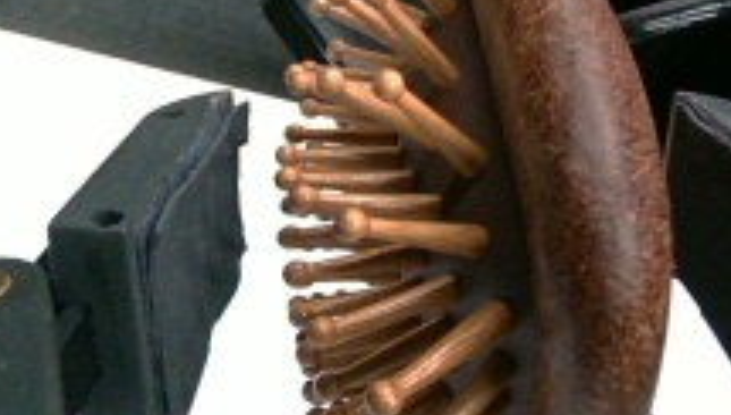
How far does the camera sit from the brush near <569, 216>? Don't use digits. fifty-five millimetres
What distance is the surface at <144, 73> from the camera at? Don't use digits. three hundred seventy-four millimetres
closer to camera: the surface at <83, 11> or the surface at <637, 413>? the surface at <637, 413>
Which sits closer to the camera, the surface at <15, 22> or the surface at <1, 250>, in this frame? the surface at <1, 250>
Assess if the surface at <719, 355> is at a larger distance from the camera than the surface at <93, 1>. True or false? false
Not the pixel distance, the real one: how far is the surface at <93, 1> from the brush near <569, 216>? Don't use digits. one thousand four hundred sixty-seven millimetres
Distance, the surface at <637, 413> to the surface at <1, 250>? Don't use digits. two hundred thirty-eight millimetres
